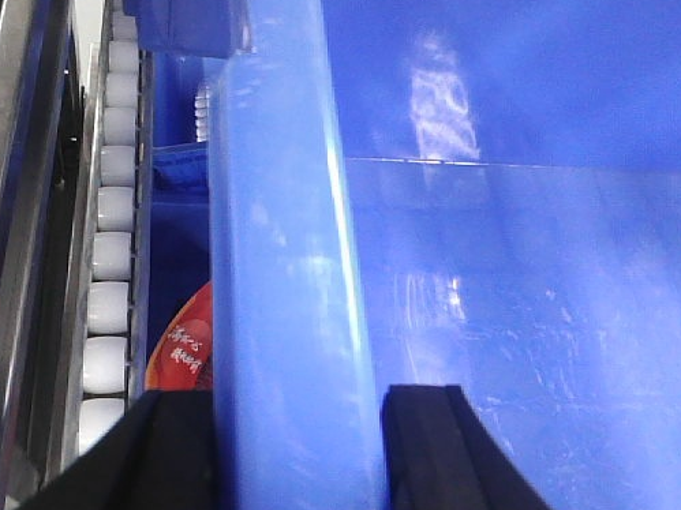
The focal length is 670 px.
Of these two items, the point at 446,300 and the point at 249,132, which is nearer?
the point at 249,132

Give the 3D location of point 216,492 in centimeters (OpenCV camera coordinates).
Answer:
(-1.6, 3.1, 8.8)

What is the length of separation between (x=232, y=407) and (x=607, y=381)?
26.0 centimetres

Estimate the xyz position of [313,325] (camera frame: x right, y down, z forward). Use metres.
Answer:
(-0.004, 0.010, 0.098)

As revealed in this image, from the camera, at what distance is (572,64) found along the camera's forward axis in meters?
0.29

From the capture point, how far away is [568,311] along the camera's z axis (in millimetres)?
325

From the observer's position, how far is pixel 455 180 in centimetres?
34.3

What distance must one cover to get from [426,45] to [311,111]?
170mm

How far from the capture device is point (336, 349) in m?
0.10

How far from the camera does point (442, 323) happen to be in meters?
0.31

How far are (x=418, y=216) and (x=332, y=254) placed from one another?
0.755 feet

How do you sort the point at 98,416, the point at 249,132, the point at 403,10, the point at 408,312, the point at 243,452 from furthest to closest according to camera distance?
the point at 98,416
the point at 408,312
the point at 403,10
the point at 249,132
the point at 243,452

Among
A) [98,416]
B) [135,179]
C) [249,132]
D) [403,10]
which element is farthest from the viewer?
[135,179]

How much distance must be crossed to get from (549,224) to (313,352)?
27.1cm

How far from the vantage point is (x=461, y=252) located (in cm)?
32.5

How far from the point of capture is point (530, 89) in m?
0.31

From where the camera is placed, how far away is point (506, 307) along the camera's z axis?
31.8cm

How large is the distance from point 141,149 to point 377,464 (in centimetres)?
38.5

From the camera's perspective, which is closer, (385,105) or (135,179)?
(385,105)

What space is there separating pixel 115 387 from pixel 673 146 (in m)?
0.31

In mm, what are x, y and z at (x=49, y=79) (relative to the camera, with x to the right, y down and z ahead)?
(-203, -123, 459)

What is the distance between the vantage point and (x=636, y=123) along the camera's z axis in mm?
334

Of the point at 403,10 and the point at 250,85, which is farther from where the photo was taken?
the point at 403,10
